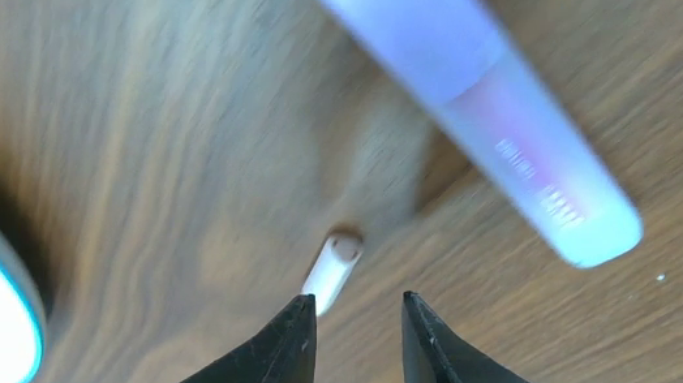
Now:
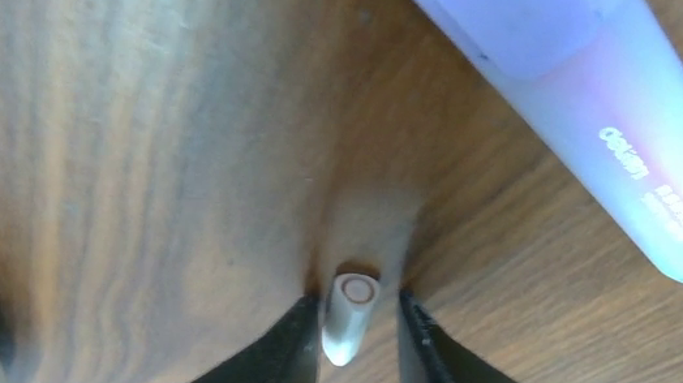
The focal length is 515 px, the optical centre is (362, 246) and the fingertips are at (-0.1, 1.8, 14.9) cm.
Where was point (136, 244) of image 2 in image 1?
[165, 219]
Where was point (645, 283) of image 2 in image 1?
[562, 273]
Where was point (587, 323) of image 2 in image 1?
[520, 307]
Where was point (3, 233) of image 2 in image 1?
[64, 205]
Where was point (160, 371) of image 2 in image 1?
[172, 336]
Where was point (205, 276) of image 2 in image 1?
[216, 248]
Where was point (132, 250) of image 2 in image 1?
[161, 224]
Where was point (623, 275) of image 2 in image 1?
[544, 265]
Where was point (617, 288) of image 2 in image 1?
[540, 276]
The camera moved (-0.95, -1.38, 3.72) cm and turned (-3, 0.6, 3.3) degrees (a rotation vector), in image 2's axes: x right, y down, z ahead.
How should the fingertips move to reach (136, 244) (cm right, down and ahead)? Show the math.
In image 1: (165, 219)
Lens distortion: small
Without the rotation = (165, 219) rotated by (3, -0.6, -3.3) degrees = (156, 203)
Shift in y = 203 - 244 = -41 px
Pixels from centre = 203 - 246 = -43 px
Depth = (focal length * move down - pixels from centre * move ahead) / shift = (515 * (-1.38) - (-43) * 3.72) / (-41) = (-710.7 - (-159.96)) / (-41) = -550.74 / (-41) = 13.4 cm
Right of the camera = (x - centre x) * depth / focal length = (136 - 362) * 13.4 / 515 = -5.9 cm
Down from the camera = (y - centre y) * depth / focal length = (244 - 246) * 13.4 / 515 = -0.1 cm
Offset = (right, down, depth) - fingertips = (-5.9, -0.1, 13.4) - (-0.1, 1.8, 14.9) = (-5.8, -1.9, -1.5) cm
Between the fingers? no
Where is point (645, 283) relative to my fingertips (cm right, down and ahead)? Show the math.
In image 1: (562, 273)
Lens distortion: small
Without the rotation = (562, 273) rotated by (3, -0.6, -3.3) degrees = (556, 235)
Shift in x = 556 - 645 = -89 px
Pixels from centre = 556 - 362 = 194 px
Depth = (focal length * move right - pixels from centre * move ahead) / shift = (515 * (-0.95) - 194 * 3.72) / (-89) = (-489.25 - 721.68) / (-89) = -1210.93 / (-89) = 13.6 cm
Right of the camera = (x - centre x) * depth / focal length = (645 - 362) * 13.6 / 515 = 7.5 cm
Down from the camera = (y - centre y) * depth / focal length = (283 - 246) * 13.6 / 515 = 1.0 cm
Offset = (right, down, depth) - fingertips = (7.5, 1.0, 13.6) - (-0.1, 1.8, 14.9) = (7.6, -0.8, -1.3) cm
Between the fingers? no
